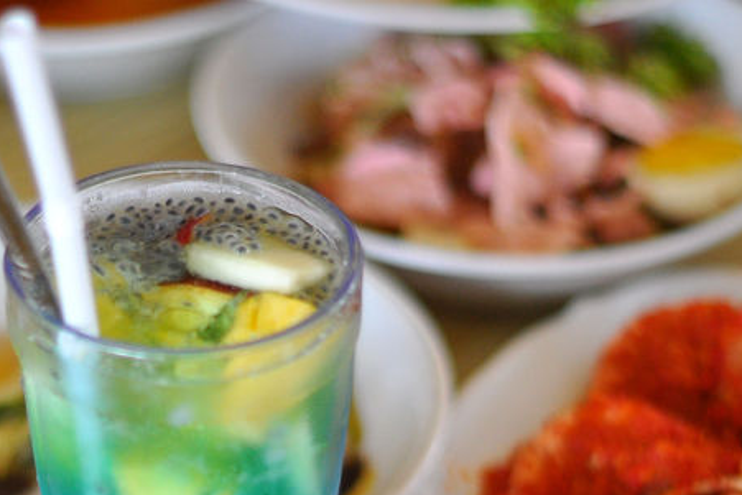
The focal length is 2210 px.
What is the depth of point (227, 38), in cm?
79.4
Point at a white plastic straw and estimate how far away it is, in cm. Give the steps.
Location: (48, 168)
Edges: (12, 10), (88, 333)
Size in pixels = √((88 − 12)² + (333 − 10)²) = 332 px
Physical size ≈ 6.4 cm
Depth = focal length × physical size / size in pixels = 2210 × 6.4 / 332 = 42.6 cm
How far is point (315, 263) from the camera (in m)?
0.464
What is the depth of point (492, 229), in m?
0.724
